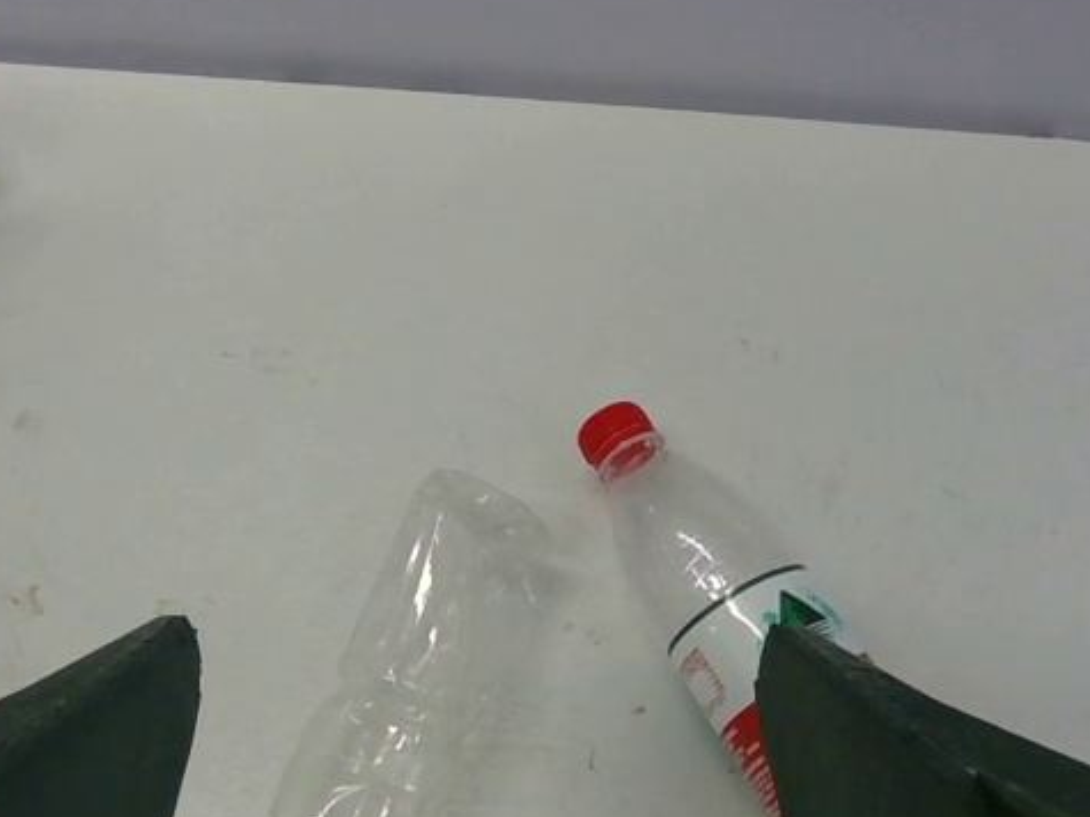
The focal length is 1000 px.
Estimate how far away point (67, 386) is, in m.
0.495
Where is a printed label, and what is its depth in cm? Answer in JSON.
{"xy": [714, 648], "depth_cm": 36.4}
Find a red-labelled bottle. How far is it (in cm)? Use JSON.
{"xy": [714, 572], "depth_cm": 37.8}
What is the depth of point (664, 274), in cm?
51.6
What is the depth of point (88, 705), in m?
0.108
